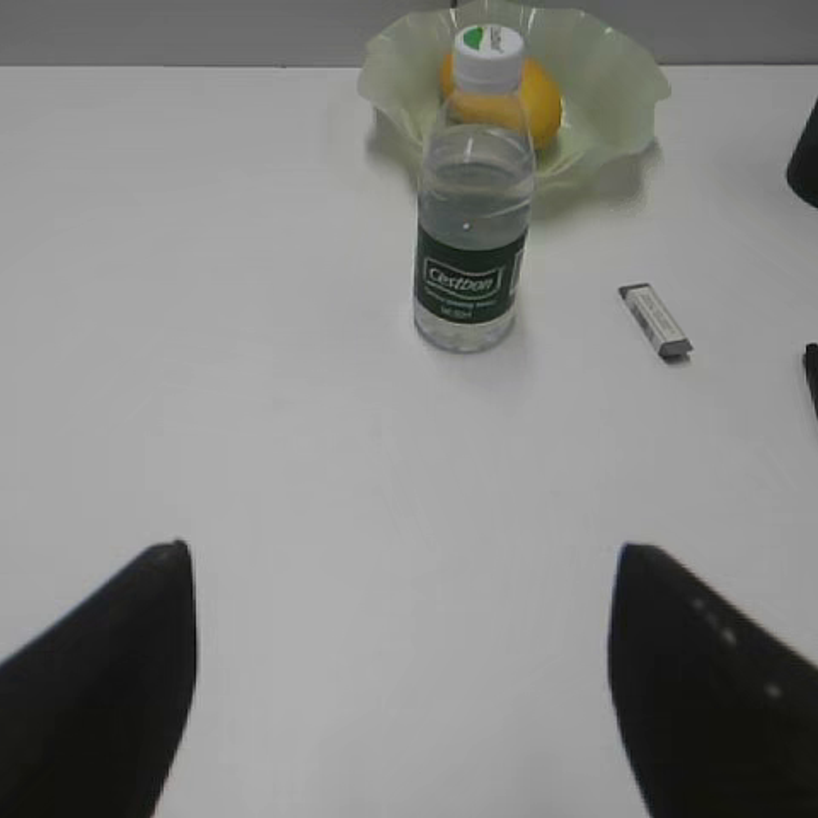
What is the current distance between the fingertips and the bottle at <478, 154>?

around 314 mm

